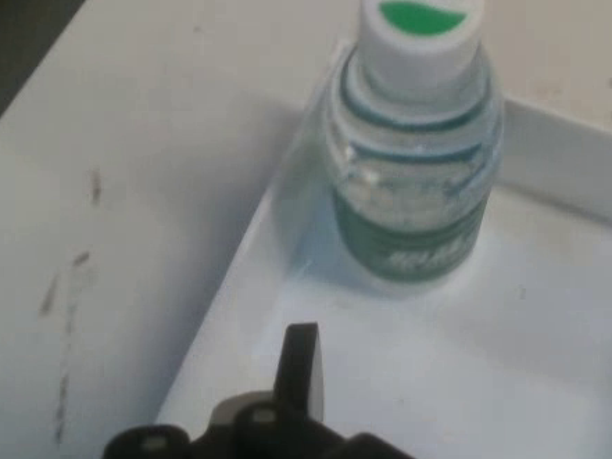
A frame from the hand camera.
Prompt: Compute the depth of pixel (45, 430) in camera coordinates. Report lengths in cm. No need to be exact. Answer in JSON.
Response: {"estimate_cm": 37}

Prompt: How far is pixel (276, 325) from where the picture was taken (cm)? No need to be exact. Answer in JSON.
Response: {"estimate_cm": 37}

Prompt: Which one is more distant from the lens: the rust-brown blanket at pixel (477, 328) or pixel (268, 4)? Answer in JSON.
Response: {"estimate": null}

